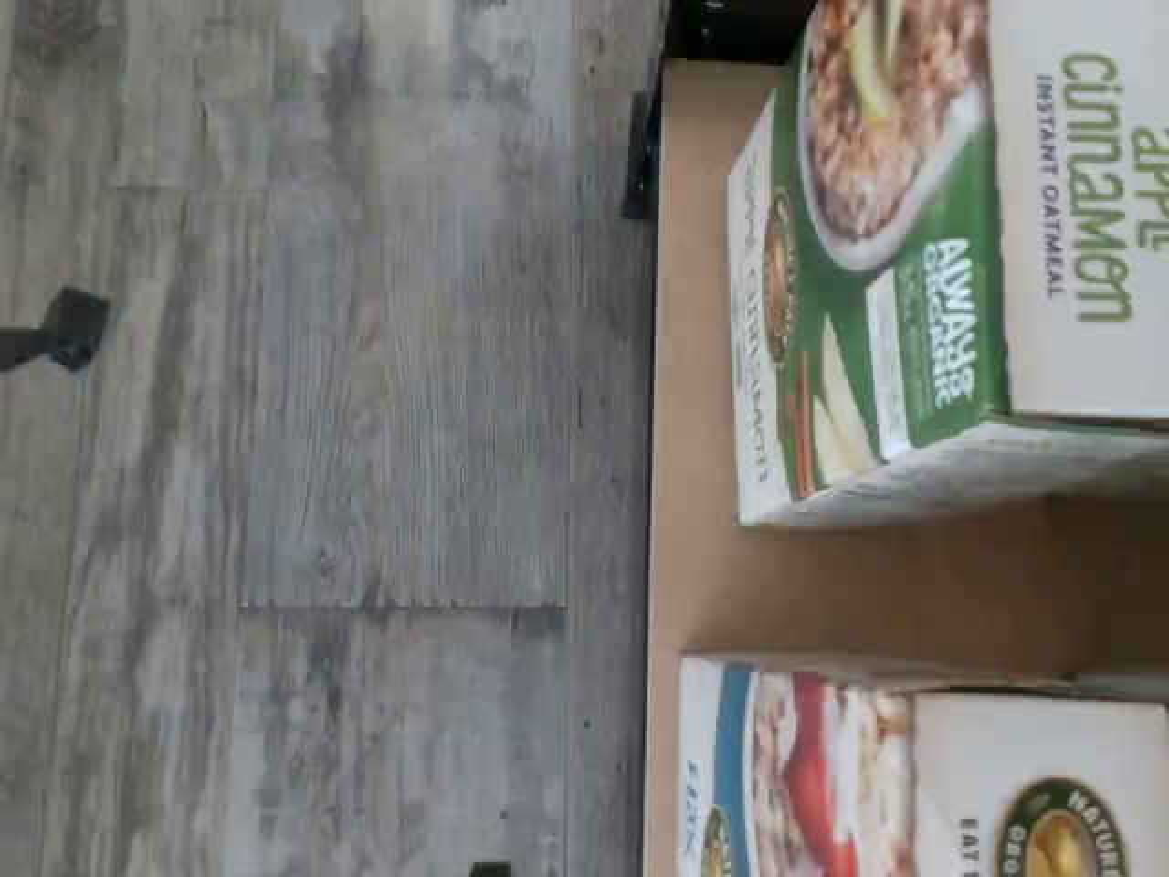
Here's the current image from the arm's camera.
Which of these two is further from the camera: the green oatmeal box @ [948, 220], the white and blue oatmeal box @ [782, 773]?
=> white and blue oatmeal box
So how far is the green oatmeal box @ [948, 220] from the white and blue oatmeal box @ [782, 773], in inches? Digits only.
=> 4.7
